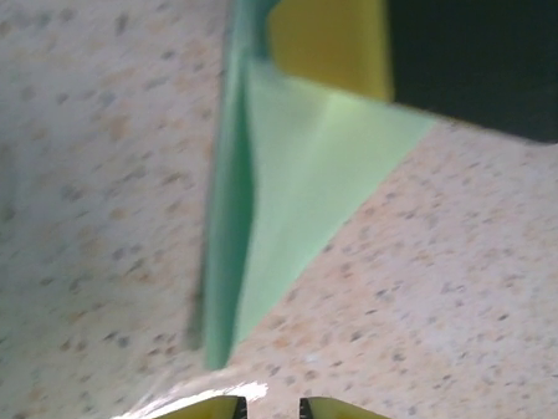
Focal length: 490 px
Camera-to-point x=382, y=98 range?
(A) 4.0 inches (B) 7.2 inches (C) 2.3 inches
A
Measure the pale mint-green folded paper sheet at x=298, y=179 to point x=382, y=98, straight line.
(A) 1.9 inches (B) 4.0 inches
A
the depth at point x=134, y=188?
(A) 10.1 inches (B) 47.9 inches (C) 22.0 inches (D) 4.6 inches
D
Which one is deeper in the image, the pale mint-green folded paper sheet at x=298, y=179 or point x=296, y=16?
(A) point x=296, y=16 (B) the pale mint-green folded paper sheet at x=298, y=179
B
